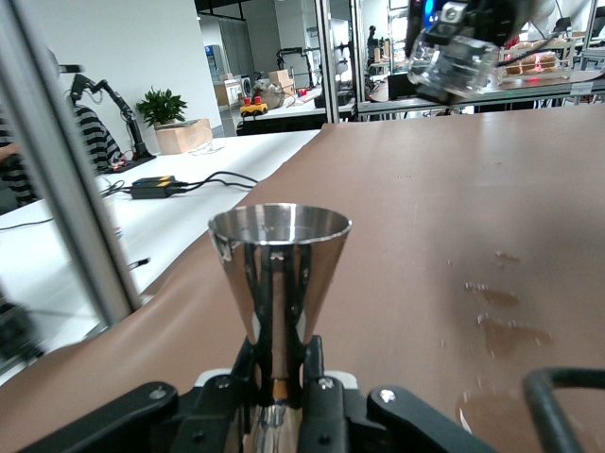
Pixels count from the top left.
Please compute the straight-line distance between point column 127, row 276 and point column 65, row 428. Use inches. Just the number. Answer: 13.6
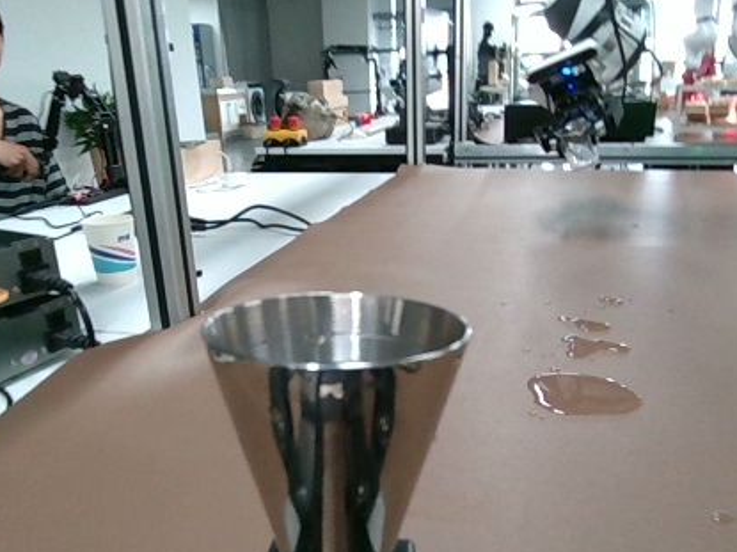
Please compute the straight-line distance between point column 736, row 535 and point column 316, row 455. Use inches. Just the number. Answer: 14.3
